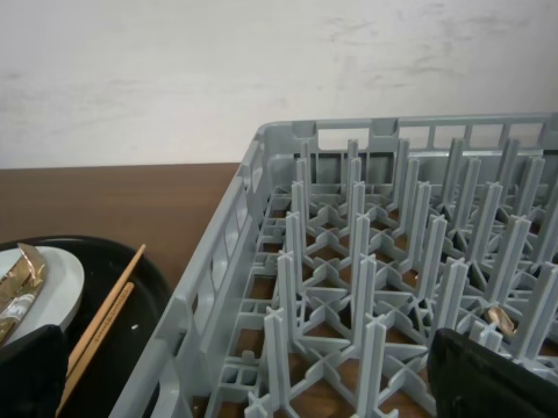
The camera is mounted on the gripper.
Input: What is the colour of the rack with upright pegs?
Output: The rack is grey.
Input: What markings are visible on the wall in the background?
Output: The wall bears faint greyish smudges and scuff marks.
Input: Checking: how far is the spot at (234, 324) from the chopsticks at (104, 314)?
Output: 4.8 inches
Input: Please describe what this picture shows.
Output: A plastic dish rack with rows of upright pegs stands on a brown surface beside a dark round tray holding a white plate, a crumpled gold wrapper and a pair of wooden chopsticks, with a pale wall behind.
